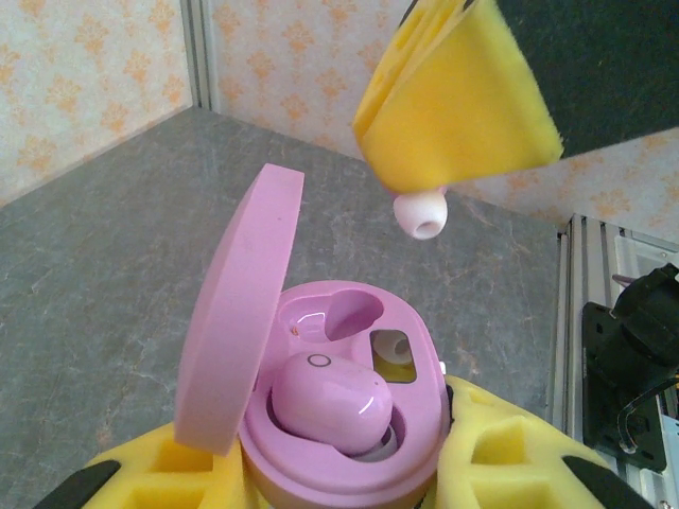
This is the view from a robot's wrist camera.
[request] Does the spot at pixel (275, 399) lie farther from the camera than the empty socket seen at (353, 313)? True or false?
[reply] False
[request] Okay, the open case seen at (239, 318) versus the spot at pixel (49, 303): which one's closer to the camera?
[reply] open case seen at (239, 318)
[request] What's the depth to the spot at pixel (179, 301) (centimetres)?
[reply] 46.7
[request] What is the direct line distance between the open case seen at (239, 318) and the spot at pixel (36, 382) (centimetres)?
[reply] 42.7
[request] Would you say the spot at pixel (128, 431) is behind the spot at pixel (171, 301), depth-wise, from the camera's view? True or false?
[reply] False
